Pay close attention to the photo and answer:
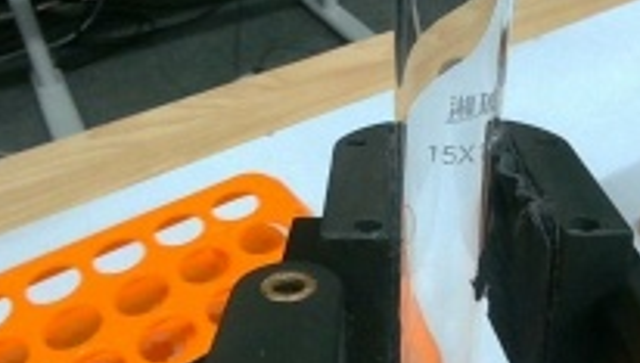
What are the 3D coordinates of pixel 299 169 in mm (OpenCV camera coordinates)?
(-9, -7, 353)

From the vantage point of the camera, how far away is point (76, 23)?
1893mm

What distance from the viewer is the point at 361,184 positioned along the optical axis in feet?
0.279

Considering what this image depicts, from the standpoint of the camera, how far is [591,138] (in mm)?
354

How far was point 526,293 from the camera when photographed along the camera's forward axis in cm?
7.9

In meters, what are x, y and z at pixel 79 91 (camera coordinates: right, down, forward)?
(-0.573, -0.218, 1.673)

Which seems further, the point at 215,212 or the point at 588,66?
the point at 588,66

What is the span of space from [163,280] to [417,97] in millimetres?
175

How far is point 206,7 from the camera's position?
2.008m

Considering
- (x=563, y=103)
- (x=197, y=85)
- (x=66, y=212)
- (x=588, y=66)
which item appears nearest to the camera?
(x=66, y=212)

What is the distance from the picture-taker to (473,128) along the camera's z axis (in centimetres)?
7.7

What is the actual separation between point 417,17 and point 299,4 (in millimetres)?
1978

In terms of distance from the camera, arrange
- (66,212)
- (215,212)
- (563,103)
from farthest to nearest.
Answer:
(563,103)
(66,212)
(215,212)

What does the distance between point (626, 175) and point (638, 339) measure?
0.292m

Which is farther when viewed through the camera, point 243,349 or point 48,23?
point 48,23

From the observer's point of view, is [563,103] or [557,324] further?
[563,103]

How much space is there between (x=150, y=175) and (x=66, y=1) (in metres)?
1.818

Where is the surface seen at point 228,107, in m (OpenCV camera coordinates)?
(-0.058, -0.049, 0.443)

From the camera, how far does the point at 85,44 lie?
1.850 meters

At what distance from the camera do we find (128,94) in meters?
1.654

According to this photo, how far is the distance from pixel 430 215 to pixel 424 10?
0.026 meters

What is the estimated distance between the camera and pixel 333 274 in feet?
0.235

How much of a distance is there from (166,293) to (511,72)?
0.882 ft
